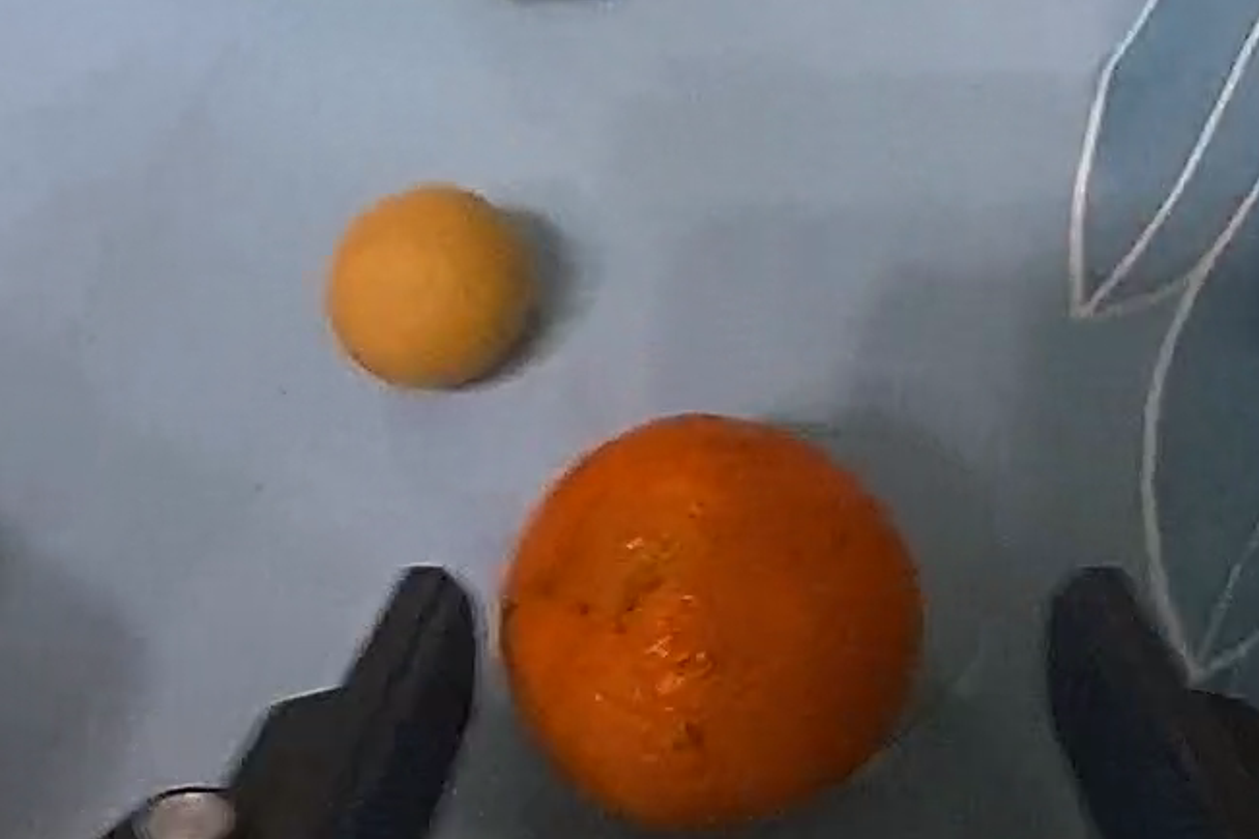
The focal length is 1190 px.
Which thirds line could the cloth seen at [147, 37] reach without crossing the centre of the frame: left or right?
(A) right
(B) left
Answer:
B
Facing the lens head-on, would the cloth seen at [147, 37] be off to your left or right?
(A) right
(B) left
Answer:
A
